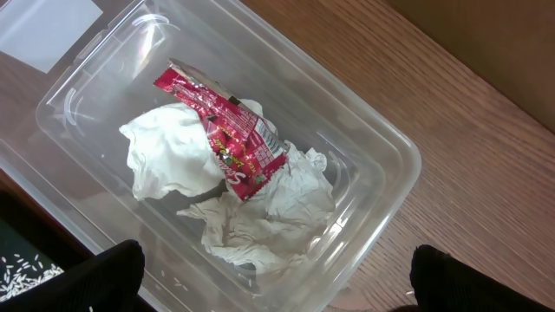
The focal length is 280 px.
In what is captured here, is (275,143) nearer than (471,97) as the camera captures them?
Yes

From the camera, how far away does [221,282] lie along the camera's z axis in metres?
0.28

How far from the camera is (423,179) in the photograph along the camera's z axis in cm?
28.6

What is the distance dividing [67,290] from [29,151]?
307 millimetres

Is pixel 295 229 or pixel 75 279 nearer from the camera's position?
pixel 75 279

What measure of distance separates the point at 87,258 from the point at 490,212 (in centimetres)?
40.3

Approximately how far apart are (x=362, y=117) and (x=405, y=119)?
0.13m

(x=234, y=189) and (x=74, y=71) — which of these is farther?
(x=74, y=71)

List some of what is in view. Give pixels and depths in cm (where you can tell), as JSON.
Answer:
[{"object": "red-and-white wrapper", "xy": [227, 129], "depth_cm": 25.5}, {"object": "crumpled white napkin", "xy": [261, 208], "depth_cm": 26.3}, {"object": "clear tub", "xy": [381, 143]}]

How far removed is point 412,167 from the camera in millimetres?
182

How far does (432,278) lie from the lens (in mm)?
84

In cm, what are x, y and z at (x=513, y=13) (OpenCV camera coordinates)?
(19.2, -11.7, 22.7)

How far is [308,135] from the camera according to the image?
0.29 meters

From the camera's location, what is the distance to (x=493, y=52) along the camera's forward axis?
0.879 feet

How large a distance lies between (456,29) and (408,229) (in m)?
0.21

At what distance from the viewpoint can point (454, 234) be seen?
0.918ft

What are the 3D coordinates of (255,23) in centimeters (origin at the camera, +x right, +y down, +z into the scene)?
(-1.6, -9.2, 19.4)

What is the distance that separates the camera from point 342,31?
0.30 meters
